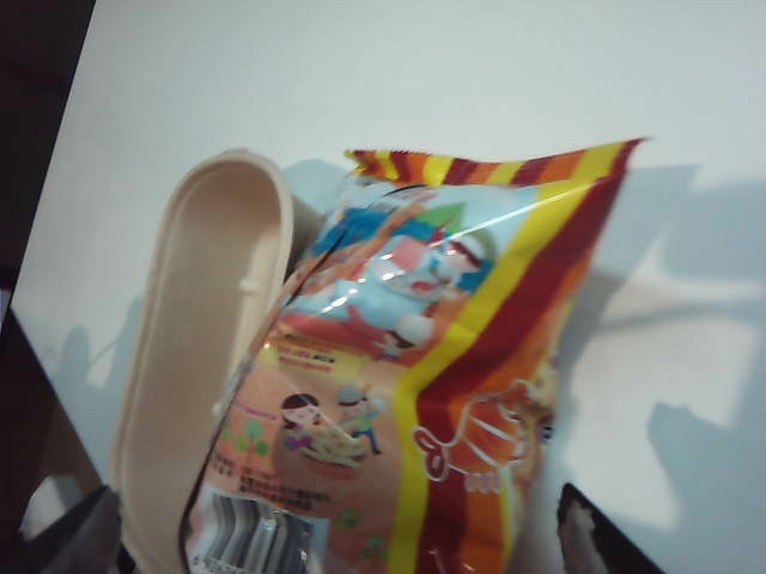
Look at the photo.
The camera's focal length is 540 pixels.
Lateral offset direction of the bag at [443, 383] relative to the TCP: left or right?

Right, judging by the image.

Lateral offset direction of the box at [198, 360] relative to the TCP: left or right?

Left, judging by the image.

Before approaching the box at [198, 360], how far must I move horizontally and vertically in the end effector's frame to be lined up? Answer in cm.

It's 9.5 centimetres left and 10.2 centimetres down in the gripper's frame.

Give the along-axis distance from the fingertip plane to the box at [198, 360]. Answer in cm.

Roughly 16.0 centimetres.

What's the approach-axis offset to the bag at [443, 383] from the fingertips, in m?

Close to 0.037 metres.

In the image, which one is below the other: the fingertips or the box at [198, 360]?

In the image, the fingertips are below the box at [198, 360].

